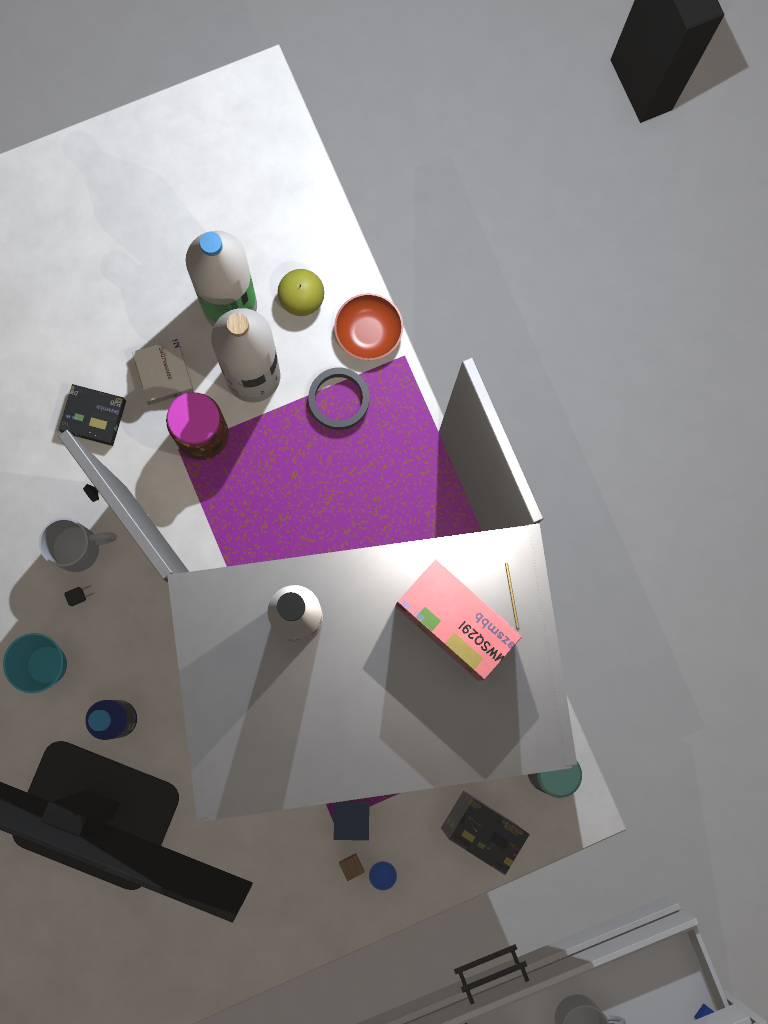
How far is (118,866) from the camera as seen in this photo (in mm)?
1742

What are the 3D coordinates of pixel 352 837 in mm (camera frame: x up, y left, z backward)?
(-487, 47, -2073)

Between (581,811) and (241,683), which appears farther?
(581,811)

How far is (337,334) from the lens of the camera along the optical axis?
2.202m

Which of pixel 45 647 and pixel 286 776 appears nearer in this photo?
pixel 286 776

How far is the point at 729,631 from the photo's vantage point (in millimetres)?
3105

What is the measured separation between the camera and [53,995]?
2082 mm

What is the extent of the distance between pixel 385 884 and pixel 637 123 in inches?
77.99

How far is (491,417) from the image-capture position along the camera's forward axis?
5.704 feet

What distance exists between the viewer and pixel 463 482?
217.0cm

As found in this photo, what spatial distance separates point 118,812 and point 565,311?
1643 millimetres

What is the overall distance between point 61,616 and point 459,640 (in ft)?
2.628

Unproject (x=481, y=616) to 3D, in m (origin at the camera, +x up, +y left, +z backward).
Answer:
(-0.122, -0.114, -1.622)

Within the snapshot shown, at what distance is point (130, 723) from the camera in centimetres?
207.7

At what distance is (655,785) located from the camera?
10.023 feet

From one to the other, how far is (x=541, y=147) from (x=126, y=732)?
5.989ft

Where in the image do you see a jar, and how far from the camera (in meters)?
(197, 425), 2.067 meters
